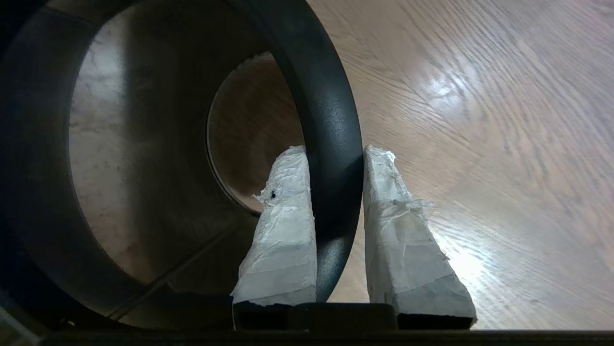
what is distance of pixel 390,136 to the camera 48.7 centimetres
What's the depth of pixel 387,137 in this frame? 48.7 centimetres
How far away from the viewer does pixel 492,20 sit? 47.9 centimetres
